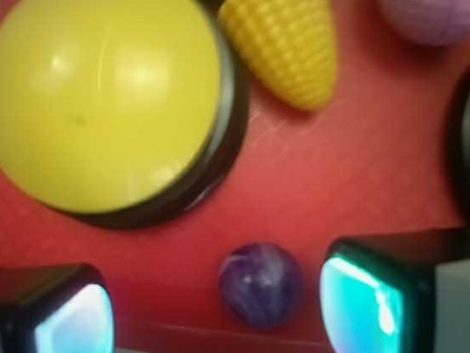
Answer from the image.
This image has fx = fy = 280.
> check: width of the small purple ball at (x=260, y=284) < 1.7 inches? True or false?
true
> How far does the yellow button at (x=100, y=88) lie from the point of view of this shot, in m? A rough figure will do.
0.07
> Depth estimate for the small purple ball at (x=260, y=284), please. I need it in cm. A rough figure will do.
8
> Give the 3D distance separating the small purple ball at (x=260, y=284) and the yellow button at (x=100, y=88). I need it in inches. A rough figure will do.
3
